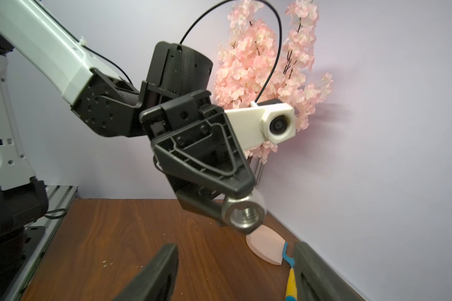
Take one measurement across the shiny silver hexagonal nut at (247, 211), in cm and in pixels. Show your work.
Real span ~ 2.8 cm
Edge pixels: (222, 218), (266, 207)
Span in the image = sqrt((266 - 222)**2 + (218 - 207)**2) = 45 px
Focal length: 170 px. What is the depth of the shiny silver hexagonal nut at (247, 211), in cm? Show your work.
Distance from the camera = focal length * real span / span in the image = 170 * 2.8 / 45 = 10.6 cm
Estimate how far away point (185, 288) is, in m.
0.380
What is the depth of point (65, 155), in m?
0.566
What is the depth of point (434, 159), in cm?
41.6
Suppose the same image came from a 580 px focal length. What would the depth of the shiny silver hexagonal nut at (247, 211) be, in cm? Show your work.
Distance from the camera = focal length * real span / span in the image = 580 * 2.8 / 45 = 36.1 cm
